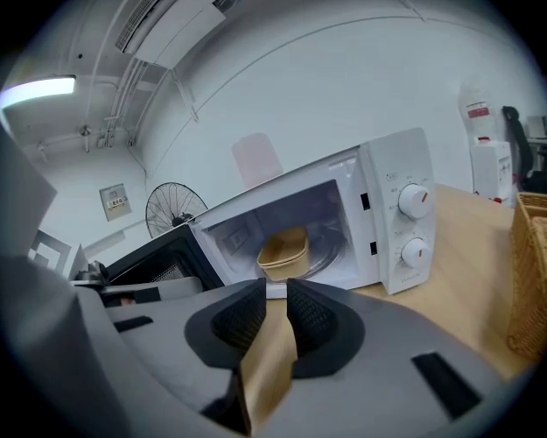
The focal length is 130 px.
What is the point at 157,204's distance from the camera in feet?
3.491

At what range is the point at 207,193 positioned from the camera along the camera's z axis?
1.424m

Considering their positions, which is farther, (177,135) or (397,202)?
(177,135)

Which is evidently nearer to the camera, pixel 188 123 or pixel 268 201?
pixel 268 201

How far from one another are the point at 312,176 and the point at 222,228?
287 mm

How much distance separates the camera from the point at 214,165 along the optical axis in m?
1.277

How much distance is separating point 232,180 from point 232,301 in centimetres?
131.2

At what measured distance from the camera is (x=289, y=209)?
494 mm

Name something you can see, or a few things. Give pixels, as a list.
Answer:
- wicker basket [533, 278]

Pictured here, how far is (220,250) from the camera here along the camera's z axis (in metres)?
0.320

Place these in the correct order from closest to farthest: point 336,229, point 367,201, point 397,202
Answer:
point 397,202
point 367,201
point 336,229

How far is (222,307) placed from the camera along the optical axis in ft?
0.204

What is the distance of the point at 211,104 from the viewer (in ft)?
3.561

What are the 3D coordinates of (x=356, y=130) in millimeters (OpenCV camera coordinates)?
(558, -600, 701)

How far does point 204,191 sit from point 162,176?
1150mm

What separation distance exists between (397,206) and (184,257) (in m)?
0.376

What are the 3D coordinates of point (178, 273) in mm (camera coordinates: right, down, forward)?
(-201, 116, 237)

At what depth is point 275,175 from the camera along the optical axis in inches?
9.99
